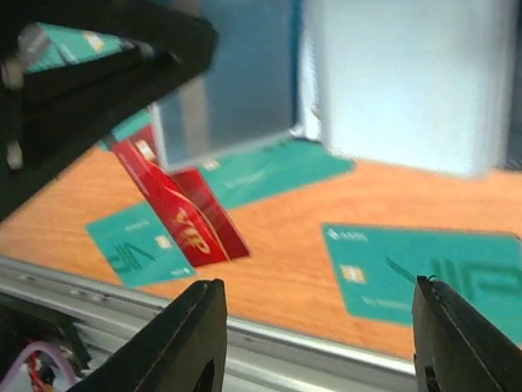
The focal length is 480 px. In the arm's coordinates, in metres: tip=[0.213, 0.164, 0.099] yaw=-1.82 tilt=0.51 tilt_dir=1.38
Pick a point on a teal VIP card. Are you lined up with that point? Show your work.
Teal VIP card: at (133, 241)
Spot straight below the gripper: (436, 143)
Error right in the picture ≈ -0.185 m
Error up in the picture ≈ -0.125 m
Picture right, in the arm's axes = (cos(yaw), sin(yaw)) = (cos(-1.82), sin(-1.82)) = (-0.247, -0.969)
Picture up, in the arm's axes = (-sin(yaw), cos(yaw)) = (0.969, -0.247)
Move = error right × picture right + error up × picture up = -0.185 × (-0.247, -0.969) + (-0.125) × (0.969, -0.247) = (-0.075, 0.210) m
Target = tip + move = (0.213, 0.164) + (-0.075, 0.210) = (0.138, 0.374) m
Length of the move = √((-0.075)² + 0.210²) = 0.223 m
Lined up (within 0.02 m)? 0.223 ≥ 0.02, so no
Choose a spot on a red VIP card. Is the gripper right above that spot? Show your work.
Red VIP card: at (182, 199)
Spot straight below the gripper: (436, 143)
Error right in the picture ≈ -0.134 m
Error up in the picture ≈ -0.076 m
Picture right, in the arm's axes = (cos(yaw), sin(yaw)) = (cos(-1.82), sin(-1.82)) = (-0.247, -0.969)
Picture up, in the arm's axes = (-sin(yaw), cos(yaw)) = (0.969, -0.247)
Move = error right × picture right + error up × picture up = -0.134 × (-0.247, -0.969) + (-0.076) × (0.969, -0.247) = (-0.041, 0.149) m
Target = tip + move = (0.213, 0.164) + (-0.041, 0.149) = (0.172, 0.313) m
Length of the move = √((-0.041)² + 0.149²) = 0.155 m
Lined up (within 0.02 m)? 0.155 ≥ 0.02, so no
